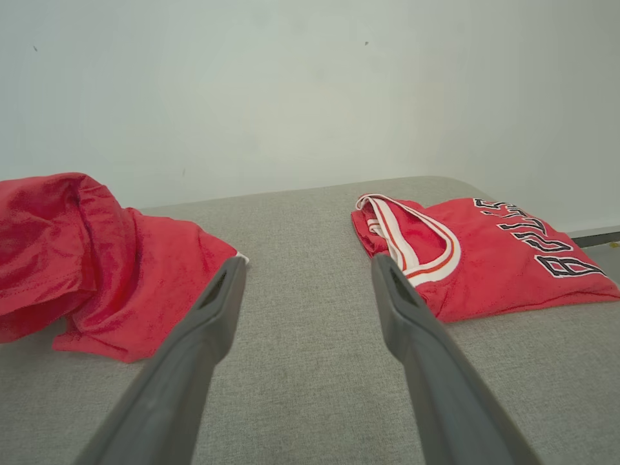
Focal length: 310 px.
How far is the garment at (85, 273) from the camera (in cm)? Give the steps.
True span: about 12.4 cm
Opposite edges: (67, 350), (106, 187)
Apparent span = sqrt((106 - 67)^2 + (350 - 187)^2) = 168 px
Distance = focal length * true span / apparent span = 310 * 12.4 / 168 = 22.9 cm
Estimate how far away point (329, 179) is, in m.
0.678
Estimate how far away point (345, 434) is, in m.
0.186
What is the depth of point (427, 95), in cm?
61.3
